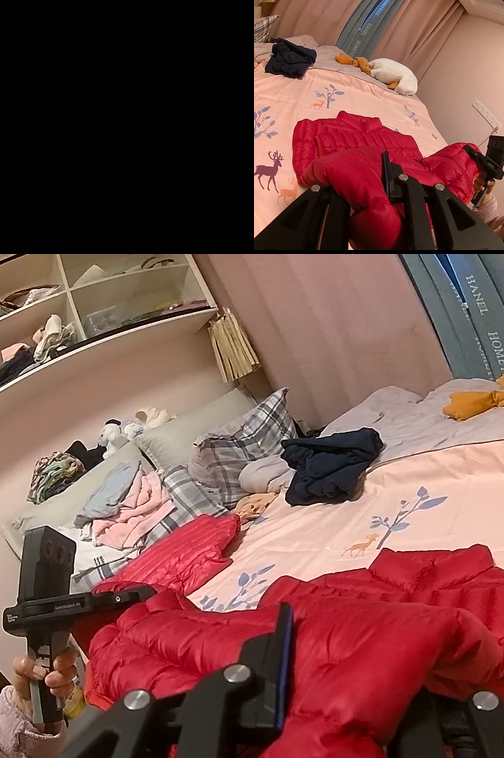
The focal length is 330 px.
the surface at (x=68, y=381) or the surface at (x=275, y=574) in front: the surface at (x=275, y=574)
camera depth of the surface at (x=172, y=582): 2.7 feet
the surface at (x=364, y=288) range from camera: 3.8 feet
